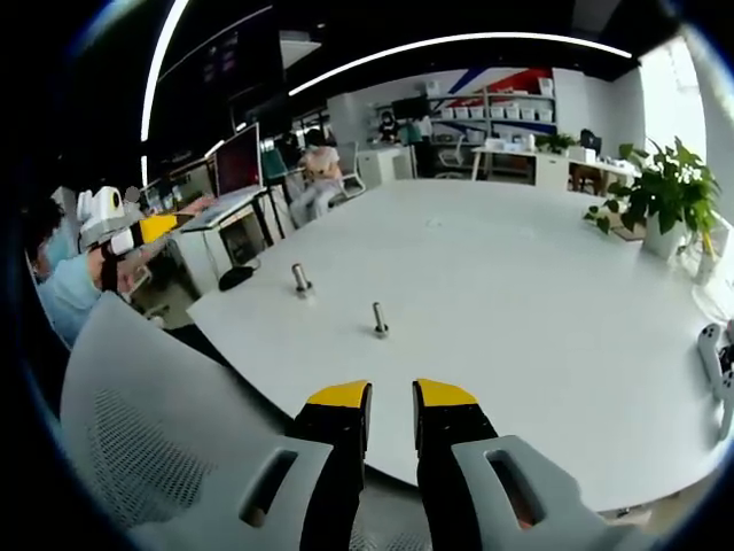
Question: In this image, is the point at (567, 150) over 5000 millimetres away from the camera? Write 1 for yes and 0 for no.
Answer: 0

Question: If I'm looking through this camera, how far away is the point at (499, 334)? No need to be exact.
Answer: About 31 centimetres from the camera.

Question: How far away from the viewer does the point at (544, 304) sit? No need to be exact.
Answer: Roughly 33 centimetres from the viewpoint.

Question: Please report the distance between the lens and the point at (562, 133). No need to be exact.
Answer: That's 321 centimetres.

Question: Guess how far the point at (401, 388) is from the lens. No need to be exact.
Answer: The depth is 27 centimetres.

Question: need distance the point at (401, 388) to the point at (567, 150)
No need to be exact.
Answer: I'd say 334 centimetres.

